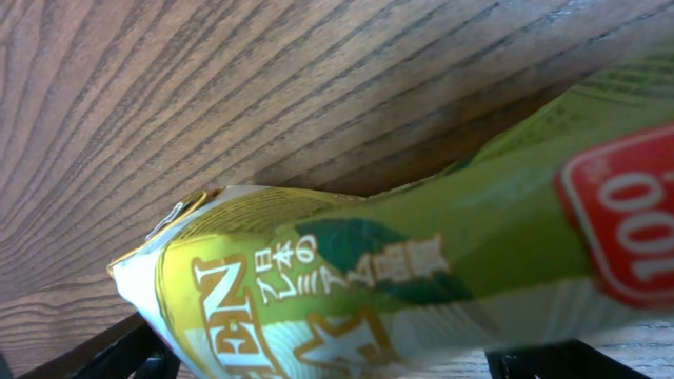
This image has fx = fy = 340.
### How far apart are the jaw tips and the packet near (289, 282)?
roughly 0.039 m

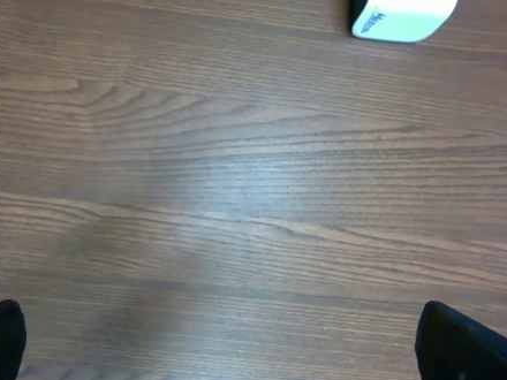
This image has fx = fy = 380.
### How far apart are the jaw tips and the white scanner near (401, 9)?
roughly 0.389 m

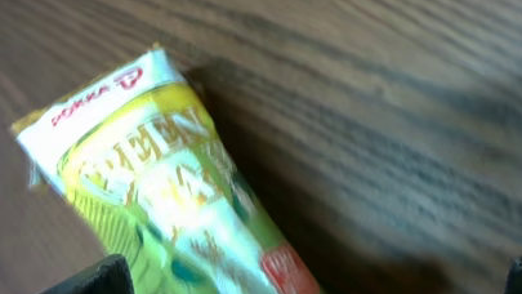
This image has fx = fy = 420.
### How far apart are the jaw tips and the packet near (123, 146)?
roughly 0.066 m

